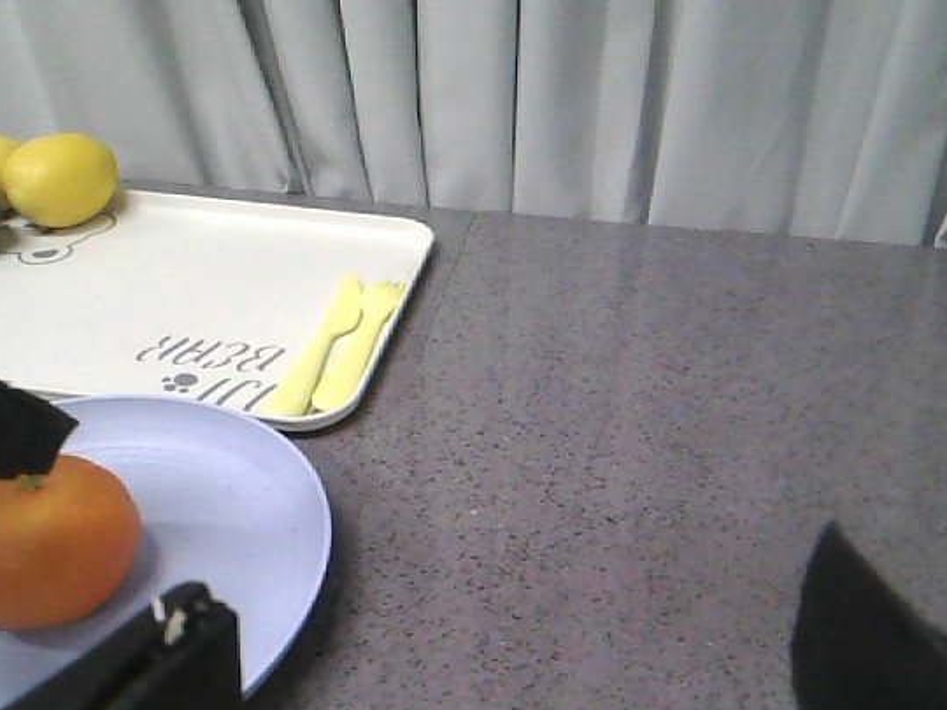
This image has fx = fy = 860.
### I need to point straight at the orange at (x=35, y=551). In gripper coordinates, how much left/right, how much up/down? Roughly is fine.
18 cm to the left and 10 cm down.

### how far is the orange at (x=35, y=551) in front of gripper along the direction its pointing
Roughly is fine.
Approx. 19 cm.

